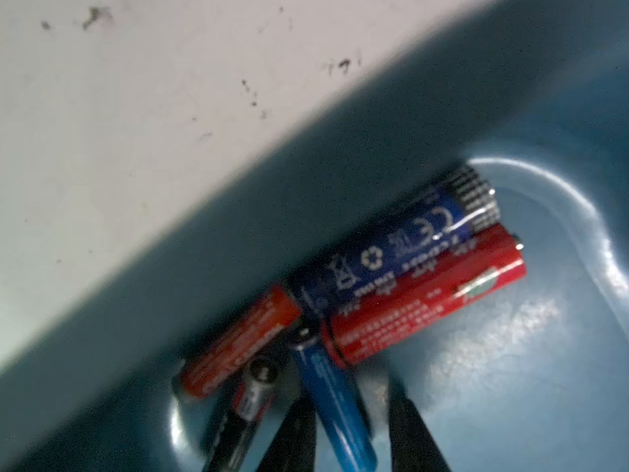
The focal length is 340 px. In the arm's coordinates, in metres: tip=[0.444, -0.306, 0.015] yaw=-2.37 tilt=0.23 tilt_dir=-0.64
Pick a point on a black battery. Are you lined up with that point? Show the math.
Black battery: pixel (251, 399)
Spot straight below the gripper: (356, 415)
Offset right in the image ≈ -0.027 m
Offset up in the image ≈ 0.011 m
Image right, in the arm's axes = (cos(yaw), sin(yaw)) = (cos(-2.37), sin(-2.37)) = (-0.717, -0.697)
Image up, in the arm's axes = (-sin(yaw), cos(yaw)) = (0.697, -0.717)
Move = offset right * image right + offset up * image up = -0.027 * (-0.717, -0.697) + 0.011 * (0.697, -0.717) = (0.027, 0.011) m
New position = tip + move = (0.444, -0.306) + (0.027, 0.011) = (0.471, -0.295) m
Distance to move = sqrt(0.027^2 + 0.011^2) = 0.029 m
Lined up (within 0.02 m)? 0.029 >= 0.02, so no
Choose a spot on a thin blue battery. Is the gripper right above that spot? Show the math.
Thin blue battery: pixel (325, 380)
Spot straight below the gripper: (356, 415)
Offset right in the image ≈ -0.007 m
Offset up in the image ≈ 0.017 m
Image right, in the arm's axes = (cos(yaw), sin(yaw)) = (cos(-2.37), sin(-2.37)) = (-0.717, -0.697)
Image up, in the arm's axes = (-sin(yaw), cos(yaw)) = (0.697, -0.717)
Move = offset right * image right + offset up * image up = -0.007 * (-0.717, -0.697) + 0.017 * (0.697, -0.717) = (0.017, -0.007) m
New position = tip + move = (0.444, -0.306) + (0.017, -0.007) = (0.461, -0.313) m
Distance to move = sqrt(0.017^2 + (-0.007)^2) = 0.018 m
Lined up (within 0.02 m)? 0.018 < 0.02, so yes
